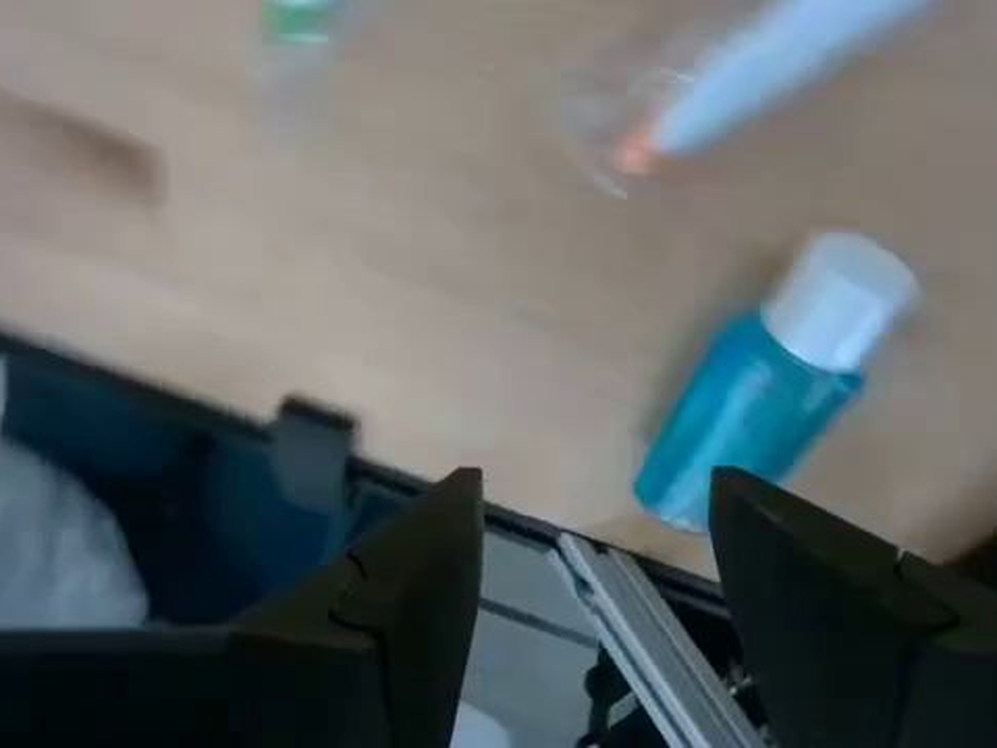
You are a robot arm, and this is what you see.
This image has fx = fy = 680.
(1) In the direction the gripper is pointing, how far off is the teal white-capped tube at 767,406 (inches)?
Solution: Close to 2.4 inches.
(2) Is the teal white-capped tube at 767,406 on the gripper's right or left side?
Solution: Going by the photo, right.
